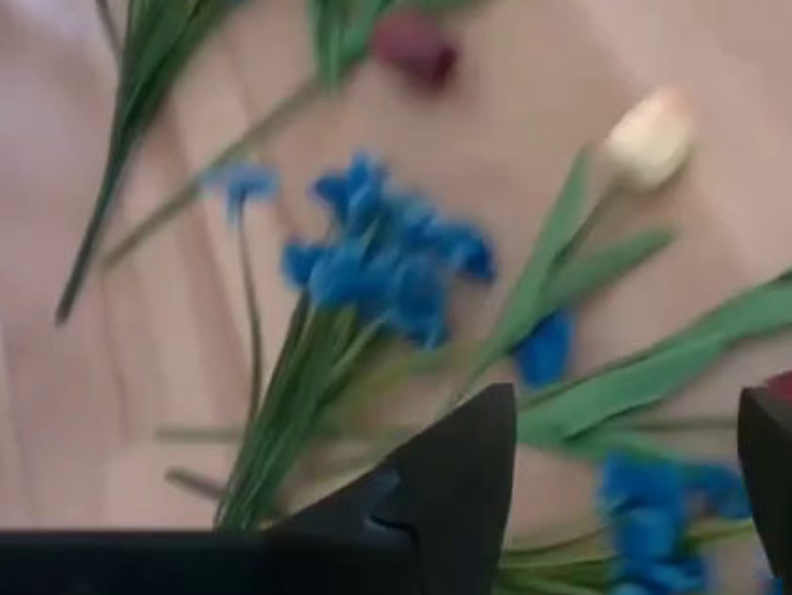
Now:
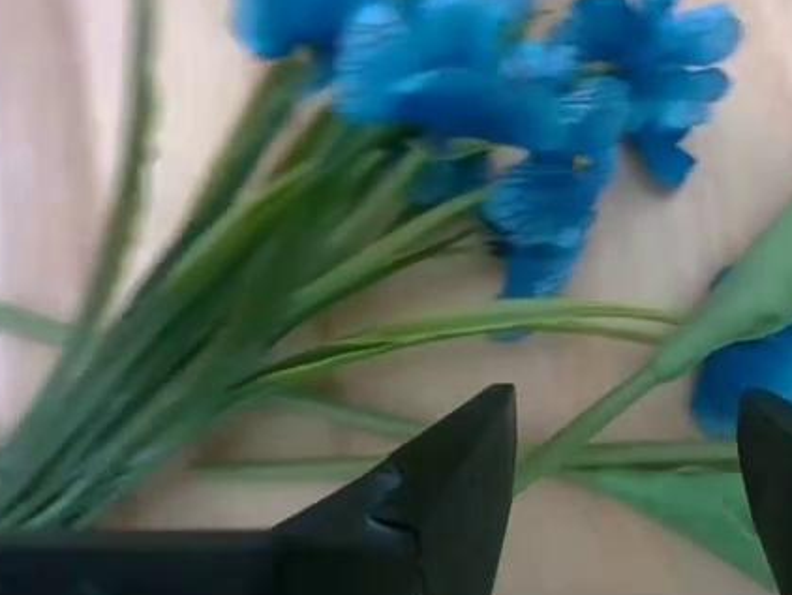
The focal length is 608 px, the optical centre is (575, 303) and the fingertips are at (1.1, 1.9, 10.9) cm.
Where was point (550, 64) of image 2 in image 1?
[393, 257]
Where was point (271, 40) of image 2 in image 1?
[299, 283]
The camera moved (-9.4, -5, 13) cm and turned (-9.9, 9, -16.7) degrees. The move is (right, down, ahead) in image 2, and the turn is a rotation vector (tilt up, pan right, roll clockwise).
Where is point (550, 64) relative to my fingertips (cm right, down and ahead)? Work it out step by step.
In image 1: (393, 257)
Lens distortion: small
With the camera's turn undone = (393, 257) rotated by (9.9, -9, 16.7) degrees = (315, 73)
Shift in x = 315 − 550 = -235 px
Pixels from centre = 315 − 575 = -260 px
Depth = (focal length × move right − pixels from centre × move ahead) ÷ shift = (608 × (-9.4) − (-260) × 13) ÷ (-235) = (-5715.2 − (-3380)) ÷ (-235) = -2335.2 ÷ (-235) = 9.9 cm
Right of the camera = (x − centre x) × depth ÷ focal length = (550 − 575) × 9.9 ÷ 608 = -0.4 cm
Down from the camera = (y − centre y) × depth ÷ focal length = (64 − 303) × 9.9 ÷ 608 = -3.9 cm
Offset = (right, down, depth) − fingertips = (-0.4, -3.9, 9.9) − (1.1, 1.9, 10.9) = (-1.5, -5.8, -1.0) cm
Between the fingers? no
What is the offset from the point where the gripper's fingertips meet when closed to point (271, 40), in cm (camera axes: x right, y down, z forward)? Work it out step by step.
In image 1: (299, 283)
Lens distortion: small
With the camera's turn undone = (299, 283) rotated by (9.9, -9, 16.7) degrees = (199, 66)
Shift in x = 199 − 271 = -72 px
Pixels from centre = 199 − 575 = -376 px
Depth = (focal length × move right − pixels from centre × move ahead) ÷ shift = (608 × (-9.4) − (-376) × 13) ÷ (-72) = (-5715.2 − (-4888)) ÷ (-72) = -827.2 ÷ (-72) = 11.5 cm
Right of the camera = (x − centre x) × depth ÷ focal length = (271 − 575) × 11.5 ÷ 608 = -5.8 cm
Down from the camera = (y − centre y) × depth ÷ focal length = (40 − 303) × 11.5 ÷ 608 = -5.0 cm
Offset = (right, down, depth) − fingertips = (-5.8, -5.0, 11.5) − (1.1, 1.9, 10.9) = (-6.9, -6.9, 0.6) cm
Between the fingers? no
